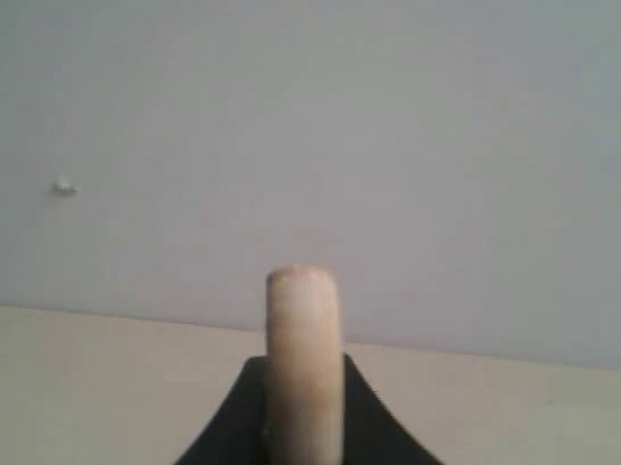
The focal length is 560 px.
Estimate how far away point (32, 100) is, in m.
0.464
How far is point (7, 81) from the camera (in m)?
0.463
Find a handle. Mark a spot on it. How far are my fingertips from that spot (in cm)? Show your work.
Where the fingertips would meet: pixel (296, 399), depth ≈ 12.0 cm
Handle: pixel (303, 355), depth ≈ 8.0 cm
Ahead = object depth − fingertip depth = 8.0 − 12.0 = -4.0 cm
Right of the fingertips ≈ 0.0 cm
Down from the fingertips ≈ -1.7 cm
Straight-line distance = √(ahead² + right² + down²) = √((-4.0)² + 0.0² + (-1.7)²) = 4.3 cm
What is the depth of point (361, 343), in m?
0.461
